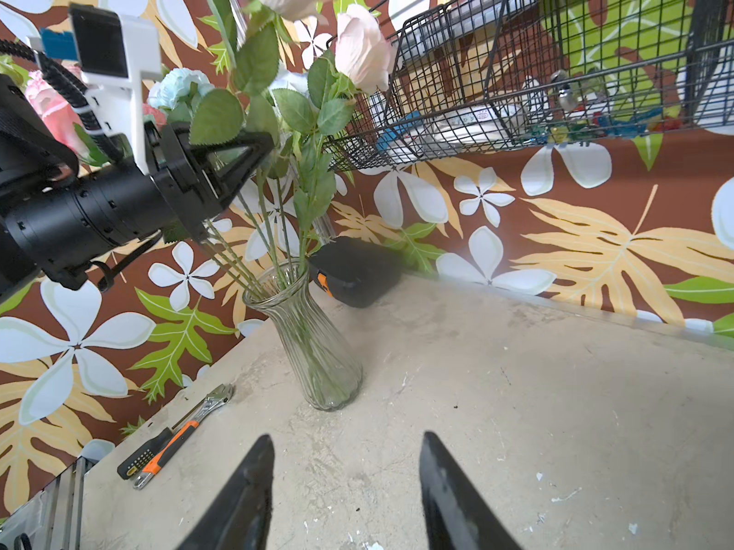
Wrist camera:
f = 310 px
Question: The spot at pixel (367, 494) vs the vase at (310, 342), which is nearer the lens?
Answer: the spot at pixel (367, 494)

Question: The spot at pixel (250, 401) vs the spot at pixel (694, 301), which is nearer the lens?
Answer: the spot at pixel (694, 301)

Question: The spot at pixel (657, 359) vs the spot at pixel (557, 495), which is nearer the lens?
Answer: the spot at pixel (557, 495)

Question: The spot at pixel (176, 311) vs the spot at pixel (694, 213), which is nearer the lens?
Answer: the spot at pixel (694, 213)

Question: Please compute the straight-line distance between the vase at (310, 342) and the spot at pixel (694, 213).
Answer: about 46.1 cm

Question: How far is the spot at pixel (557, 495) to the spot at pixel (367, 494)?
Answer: about 19.8 cm

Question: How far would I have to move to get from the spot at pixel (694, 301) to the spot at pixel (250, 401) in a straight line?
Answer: about 65.7 cm

